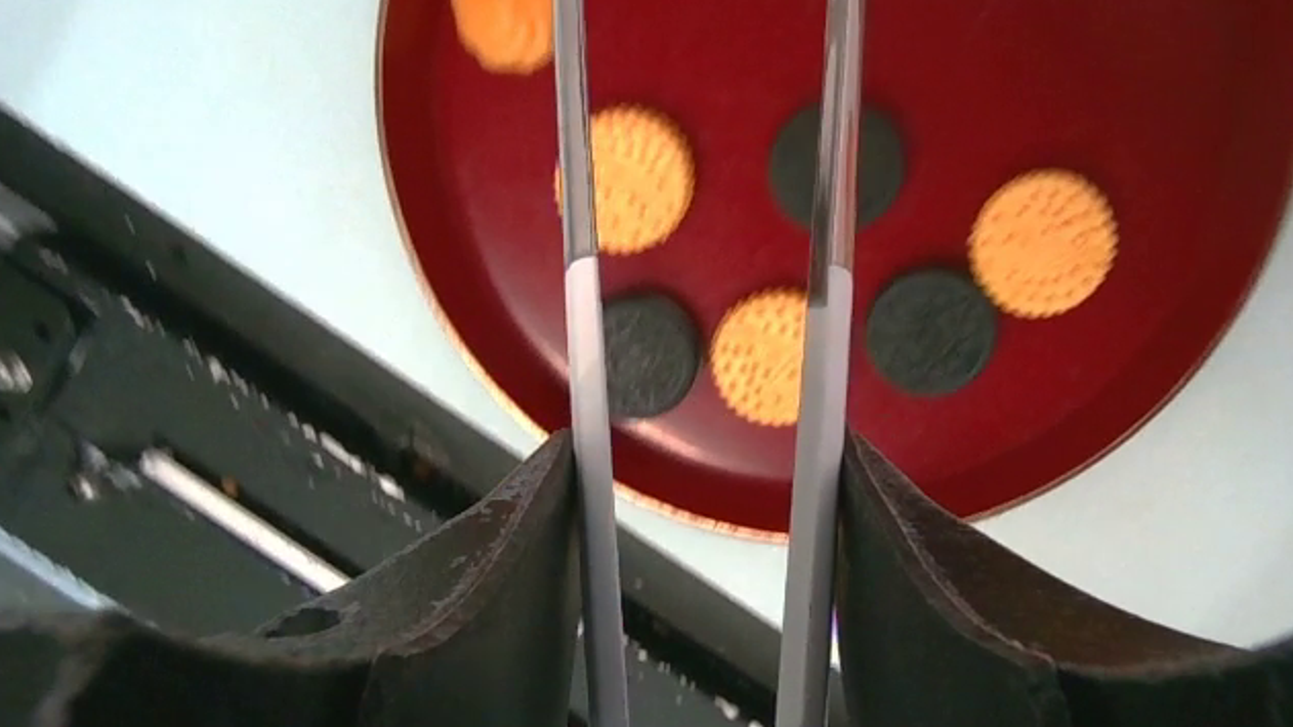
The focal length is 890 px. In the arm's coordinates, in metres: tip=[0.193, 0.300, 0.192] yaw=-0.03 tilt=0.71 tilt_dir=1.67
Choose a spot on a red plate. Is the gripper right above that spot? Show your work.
Red plate: pixel (1089, 11)
Where the gripper would land: (760, 309)
Gap right in the picture ≈ 0.107 m
Gap up in the picture ≈ 0.101 m
Picture right, in the arm's axes = (cos(yaw), sin(yaw)) = (cos(-0.03), sin(-0.03)) = (1.000, -0.030)
Picture up, in the arm's axes = (-sin(yaw), cos(yaw)) = (0.030, 1.000)
Move = gap right × picture right + gap up × picture up = 0.107 × (1.000, -0.030) + 0.101 × (0.030, 1.000) = (0.110, 0.098) m
New position = tip + move = (0.193, 0.300) + (0.110, 0.098) = (0.303, 0.398) m
Length of the move = √(0.110² + 0.098²) = 0.147 m
Lined up (within 0.02 m)? 0.147 ≥ 0.02, so no
